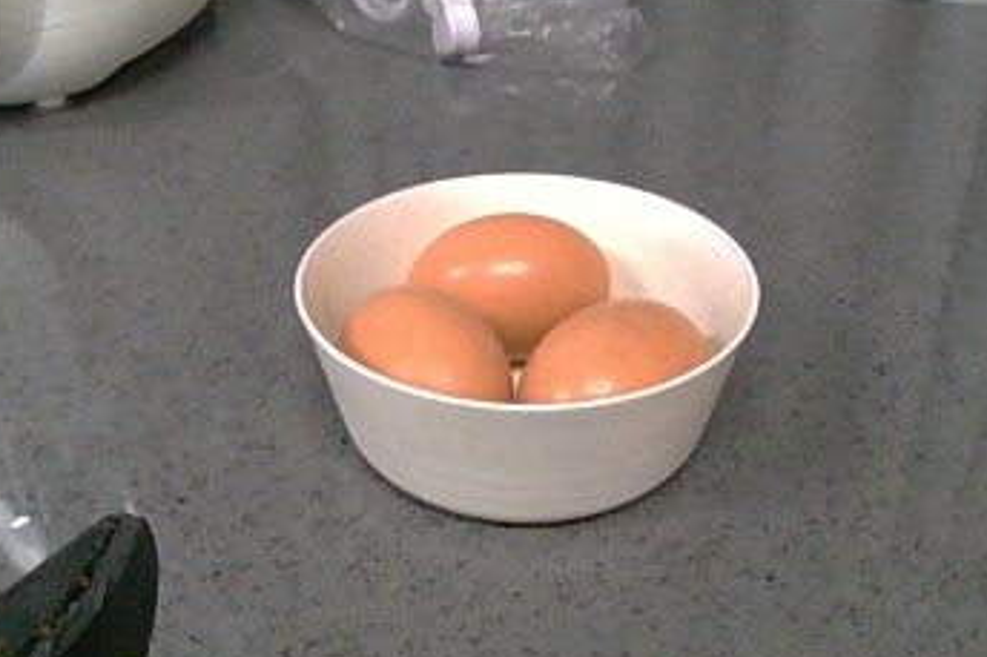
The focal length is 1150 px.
- Which way should I jog the tool to line it up with the egg @ <609, 348>, left or right?
- right
- In which direction and by how much should the end effector translate sideways to align with the white bowl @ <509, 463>?
- left 8 mm
- Is the white bowl beyond where the jaws end up after a 72 mm advance along their pointing direction? True or false?
- true
